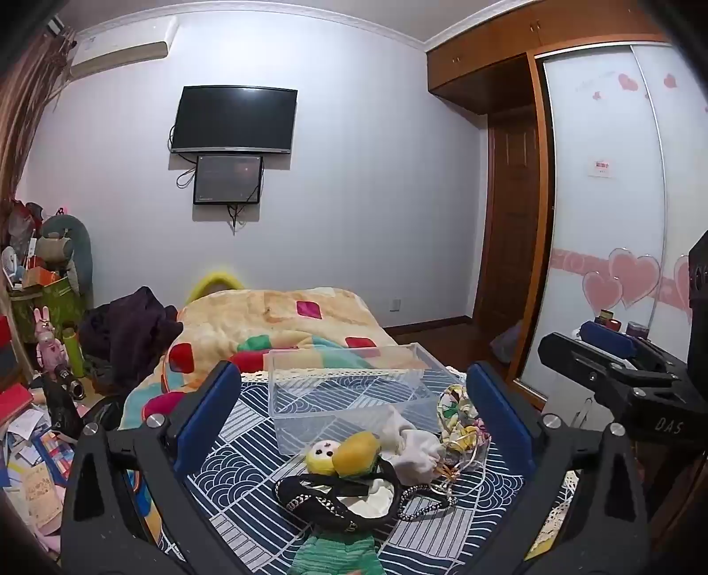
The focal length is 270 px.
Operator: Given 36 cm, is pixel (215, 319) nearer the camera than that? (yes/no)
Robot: No.
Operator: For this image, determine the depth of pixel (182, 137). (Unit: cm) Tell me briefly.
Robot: Pixel (182, 137) appears at a camera distance of 114.0 cm.
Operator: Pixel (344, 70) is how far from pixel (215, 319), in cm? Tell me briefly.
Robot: A string stretched from pixel (215, 319) to pixel (344, 70) would measure 179.1 cm.
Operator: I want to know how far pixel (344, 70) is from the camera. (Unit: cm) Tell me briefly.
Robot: Looking through the camera, pixel (344, 70) is about 146.0 cm away.
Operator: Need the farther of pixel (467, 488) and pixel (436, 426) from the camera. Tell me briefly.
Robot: From the camera's viewpoint, the farther of pixel (467, 488) and pixel (436, 426) is pixel (436, 426).
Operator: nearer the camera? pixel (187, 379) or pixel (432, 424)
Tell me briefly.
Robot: Of pixel (187, 379) and pixel (432, 424), the shallower in depth is pixel (432, 424).
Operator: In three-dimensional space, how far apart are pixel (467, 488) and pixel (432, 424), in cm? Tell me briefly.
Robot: Straight-line distance, pixel (467, 488) to pixel (432, 424): 9.7 cm.
